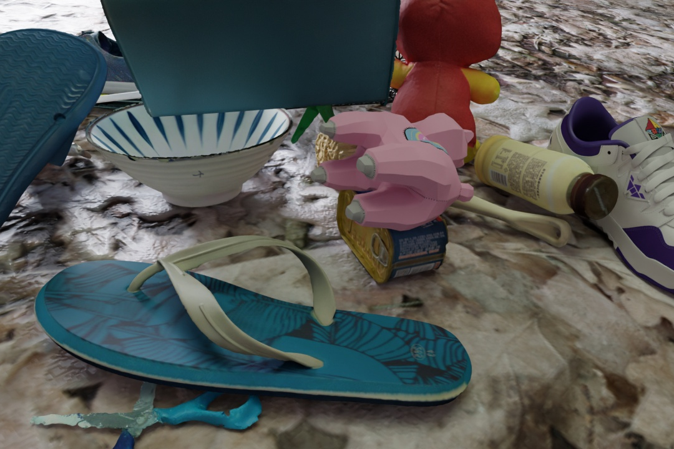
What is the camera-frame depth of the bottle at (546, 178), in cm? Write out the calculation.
Edges: (475, 154), (616, 202)
Physical span across the view ≈ 14.7 cm
Span in pixels = √((616 − 475)² + (202 − 154)²) = 149 px
Focal length ≈ 570 px
Depth = focal length × physical span / span in pixels = 570 × 14.7 / 149 = 56.2 cm
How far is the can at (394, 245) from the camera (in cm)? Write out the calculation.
Edges: (339, 232), (447, 232)
Physical span across the view ≈ 9.3 cm
Span in pixels = 447 − 339 = 108 px
Depth = focal length × physical span / span in pixels = 570 × 9.3 / 108 = 49.1 cm
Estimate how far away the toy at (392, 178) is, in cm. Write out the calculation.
Edges: (311, 173), (458, 173)
Physical span across the view ≈ 12.0 cm
Span in pixels = 458 − 311 = 147 px
Depth = focal length × physical span / span in pixels = 570 × 12.0 / 147 = 46.5 cm
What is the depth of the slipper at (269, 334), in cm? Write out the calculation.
Edges: (35, 306), (457, 337)
Physical span across the view ≈ 27.5 cm
Span in pixels = √((457 − 35)² + (337 − 306)²) = 423 px
Depth = focal length × physical span / span in pixels = 570 × 27.5 / 423 = 37.1 cm
